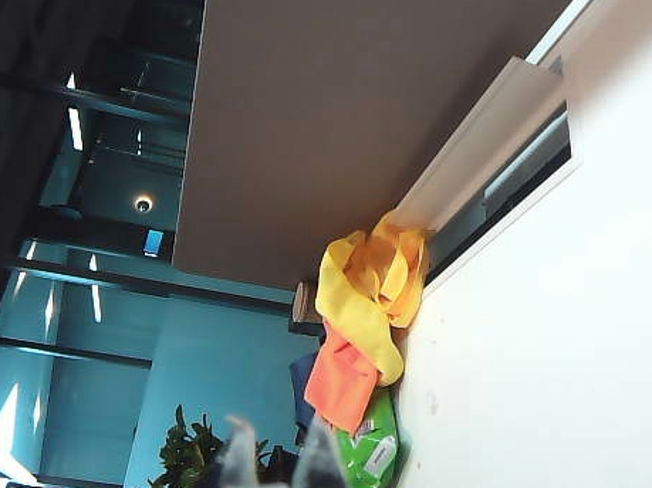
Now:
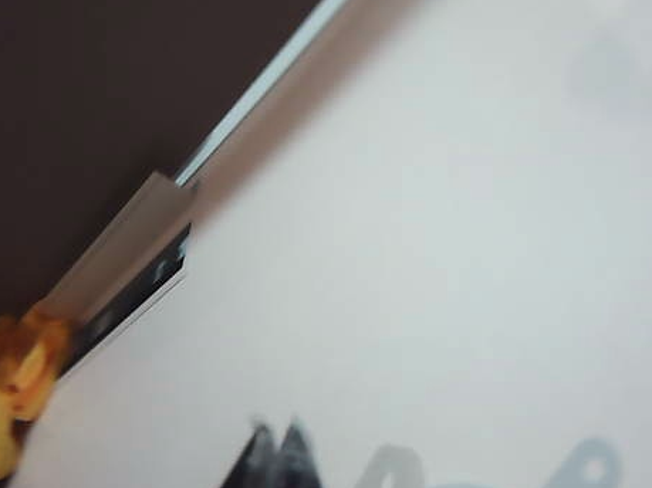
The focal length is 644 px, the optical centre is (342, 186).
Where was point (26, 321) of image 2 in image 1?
[377, 233]
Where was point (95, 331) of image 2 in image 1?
[456, 237]
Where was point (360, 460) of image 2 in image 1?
out of view
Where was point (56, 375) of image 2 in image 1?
[422, 282]
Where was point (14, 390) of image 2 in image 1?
[386, 300]
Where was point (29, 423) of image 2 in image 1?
[406, 329]
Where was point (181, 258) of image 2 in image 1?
[564, 145]
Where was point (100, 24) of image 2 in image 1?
out of view
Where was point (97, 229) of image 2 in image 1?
[442, 131]
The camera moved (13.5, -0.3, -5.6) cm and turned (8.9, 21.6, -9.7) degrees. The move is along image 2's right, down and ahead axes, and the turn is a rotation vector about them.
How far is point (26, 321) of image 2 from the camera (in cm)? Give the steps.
Match in image 1: (377, 233)
Lens distortion: small
Corrected for the turn = (377, 233) rotated by (-8.9, -21.6, 9.7) degrees = (107, 326)
Disparity in x = 107 − 26 = 81 px
Pixels from centre = 107 − 342 = -235 px
Depth = (focal length × move right − pixels from centre × move ahead) / disparity = (644 × 13.5 − (-235) × (-5.6)) / 81 = (8694 − 1316) / 81 = 7378 / 81 = 91.1 cm
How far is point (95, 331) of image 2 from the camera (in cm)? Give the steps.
Match in image 1: (456, 237)
Lens distortion: small
Corrected for the turn = (456, 237) rotated by (-8.9, -21.6, 9.7) degrees = (191, 339)
Disparity in x = 191 − 95 = 96 px
Pixels from centre = 191 − 342 = -151 px
Depth = (focal length × move right − pixels from centre × move ahead) / disparity = (644 × 13.5 − (-151) × (-5.6)) / 96 = (8694 − 845.6) / 96 = 7848.4 / 96 = 81.8 cm
